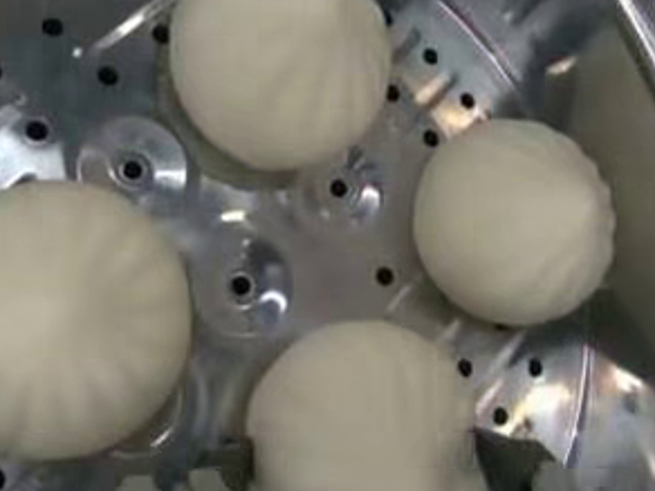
Which is closer to the camera if you compare the spot at column 167, row 95 and the spot at column 146, row 276?
From the camera's viewpoint, the closer of the spot at column 167, row 95 and the spot at column 146, row 276 is the spot at column 146, row 276.
nearer the camera? the spot at column 543, row 214 or the spot at column 438, row 99
The spot at column 543, row 214 and the spot at column 438, row 99 differ in depth, and the closer of them is the spot at column 543, row 214.
What is the Euclidean distance between the spot at column 146, row 276 and the spot at column 167, row 95? In centimetres, please. No need to be exact.
Straight-line distance, the spot at column 146, row 276 to the spot at column 167, row 95: 8 centimetres.
